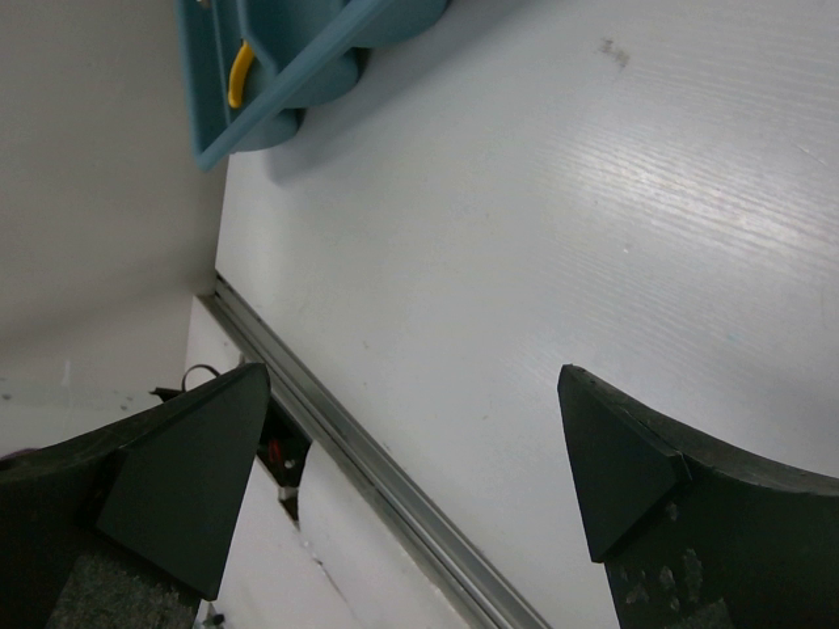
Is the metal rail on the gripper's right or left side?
right
